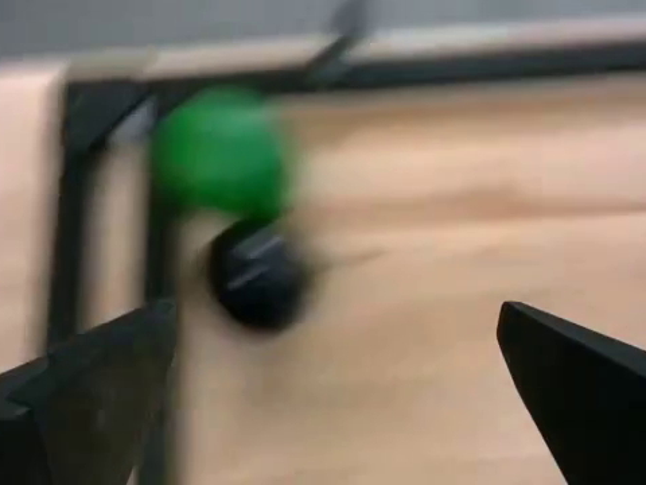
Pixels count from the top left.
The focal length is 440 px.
Say how far the green ball at (220,148) is from the spot at pixel (364,81). Answer: 4.4 inches
which is deeper the spot at pixel (32,306) or the spot at pixel (364,81) Answer: the spot at pixel (364,81)
Does the gap between the lens and the green ball at (220,148) exceed 15 inches? Answer yes or no. Answer: no
Which one is more in the foreground, the spot at pixel (191,253) or the spot at pixel (111,333)? Answer: the spot at pixel (111,333)
What distance is there between the spot at pixel (623,208) and the spot at pixel (629,313)? Answer: 2.7 inches
From this vantage point, how far off is the spot at pixel (623,208)? Answer: 11.3 inches
